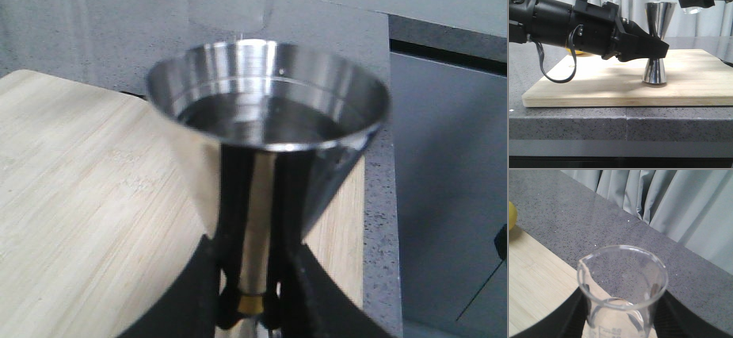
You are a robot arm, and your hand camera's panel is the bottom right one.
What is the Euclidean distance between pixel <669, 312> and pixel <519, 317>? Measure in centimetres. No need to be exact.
Somewhere around 21 cm.
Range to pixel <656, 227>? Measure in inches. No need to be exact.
22 in or so.
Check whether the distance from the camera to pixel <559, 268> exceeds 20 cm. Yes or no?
yes
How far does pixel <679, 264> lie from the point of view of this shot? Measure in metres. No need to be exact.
It's roughly 0.44 m from the lens.
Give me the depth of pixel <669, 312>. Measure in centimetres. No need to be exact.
I'd say 8 cm.
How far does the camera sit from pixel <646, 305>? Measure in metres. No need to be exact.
Its depth is about 0.06 m.
